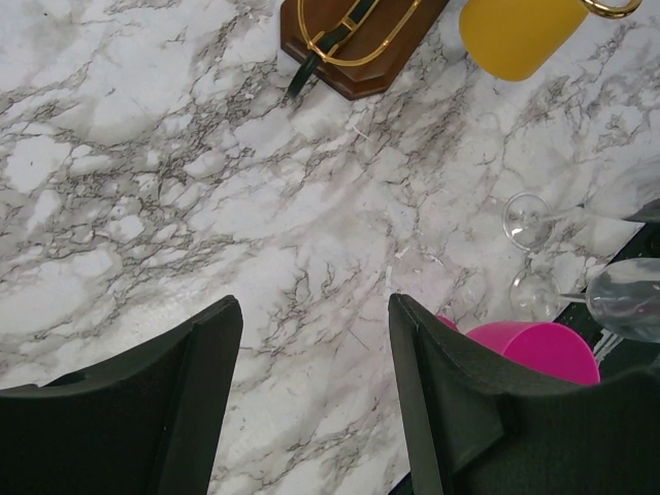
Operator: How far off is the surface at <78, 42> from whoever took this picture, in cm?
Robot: About 37.3 centimetres
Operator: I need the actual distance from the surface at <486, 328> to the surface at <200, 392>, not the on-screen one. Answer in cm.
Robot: About 24.4 centimetres
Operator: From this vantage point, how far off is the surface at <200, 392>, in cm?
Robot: About 10.2 centimetres
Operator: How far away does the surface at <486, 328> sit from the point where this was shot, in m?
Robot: About 0.297 metres
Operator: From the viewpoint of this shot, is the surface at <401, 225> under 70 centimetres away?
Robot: Yes
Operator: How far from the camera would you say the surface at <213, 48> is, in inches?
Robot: About 15.8 inches
